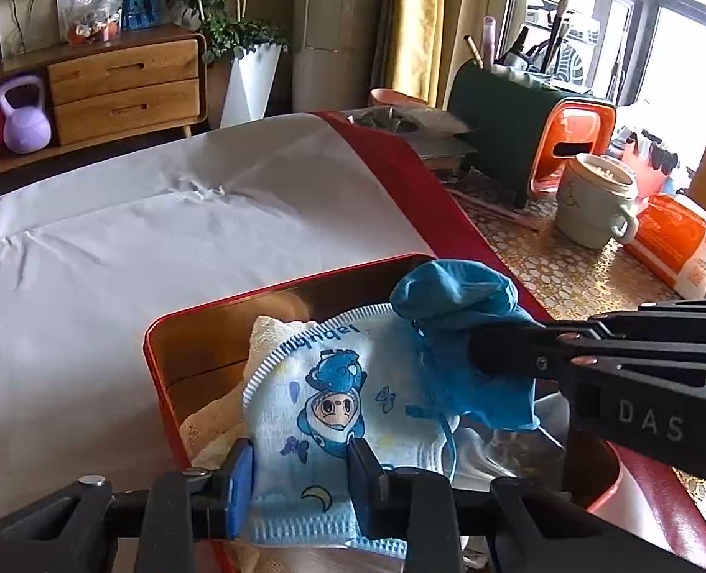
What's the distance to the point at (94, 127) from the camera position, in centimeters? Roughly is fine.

130 cm

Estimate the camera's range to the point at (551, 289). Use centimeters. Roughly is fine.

40 cm

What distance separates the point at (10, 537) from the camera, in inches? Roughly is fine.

2 in

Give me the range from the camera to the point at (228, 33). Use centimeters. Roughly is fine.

138 cm

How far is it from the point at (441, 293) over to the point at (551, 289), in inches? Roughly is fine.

10 in

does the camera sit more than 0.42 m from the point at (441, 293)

Nope

